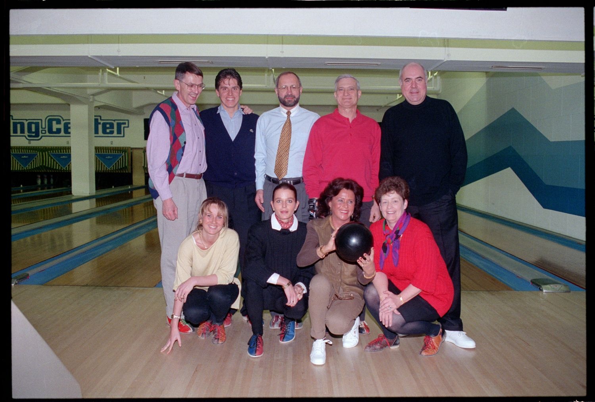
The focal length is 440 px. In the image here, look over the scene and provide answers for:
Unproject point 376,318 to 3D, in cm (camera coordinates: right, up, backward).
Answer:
(39, -59, -222)

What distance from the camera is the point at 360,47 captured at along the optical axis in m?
3.70

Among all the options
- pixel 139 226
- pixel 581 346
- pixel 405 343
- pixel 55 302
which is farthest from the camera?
pixel 139 226

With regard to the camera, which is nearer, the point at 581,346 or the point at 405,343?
the point at 581,346

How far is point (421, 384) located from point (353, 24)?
1810mm

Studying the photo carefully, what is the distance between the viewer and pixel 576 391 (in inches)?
68.5

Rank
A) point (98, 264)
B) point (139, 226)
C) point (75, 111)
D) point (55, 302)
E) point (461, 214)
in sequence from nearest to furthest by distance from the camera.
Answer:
point (55, 302)
point (98, 264)
point (139, 226)
point (461, 214)
point (75, 111)

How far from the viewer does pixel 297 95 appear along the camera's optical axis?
2.52 metres

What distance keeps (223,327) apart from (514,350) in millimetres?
1458

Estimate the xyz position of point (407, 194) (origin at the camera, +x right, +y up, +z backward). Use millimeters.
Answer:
(524, 31, -2107)

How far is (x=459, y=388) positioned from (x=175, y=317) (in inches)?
51.2

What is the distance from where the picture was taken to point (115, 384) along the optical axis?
1808 millimetres

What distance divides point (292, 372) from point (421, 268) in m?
0.75

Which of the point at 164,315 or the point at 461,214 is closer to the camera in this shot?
the point at 164,315

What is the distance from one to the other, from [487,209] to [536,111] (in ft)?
6.82

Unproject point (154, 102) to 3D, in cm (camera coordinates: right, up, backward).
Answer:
(-396, 272, -1223)

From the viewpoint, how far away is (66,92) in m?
8.66

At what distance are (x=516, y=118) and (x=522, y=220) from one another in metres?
1.44

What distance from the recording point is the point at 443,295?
2.13 m

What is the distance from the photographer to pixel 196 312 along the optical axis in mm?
2262

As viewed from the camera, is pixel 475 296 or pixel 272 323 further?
pixel 475 296

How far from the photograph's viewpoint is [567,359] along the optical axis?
204 centimetres

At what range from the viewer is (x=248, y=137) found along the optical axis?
2.65m
